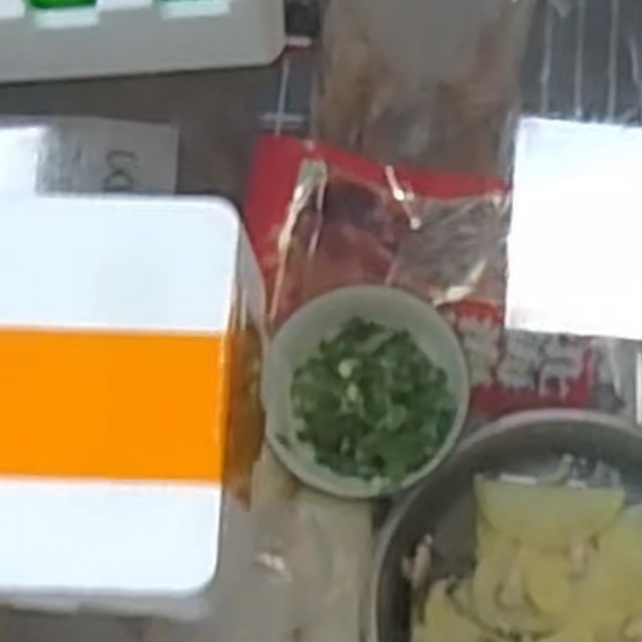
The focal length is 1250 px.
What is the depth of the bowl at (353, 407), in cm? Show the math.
Endpoints: (362, 285), (362, 502)
Real size ≈ 12.3 cm
Apparent size = 502 - 285 = 217 px
Depth = focal length · real size / apparent size = 1250 · 12.3 / 217 = 70.9 cm
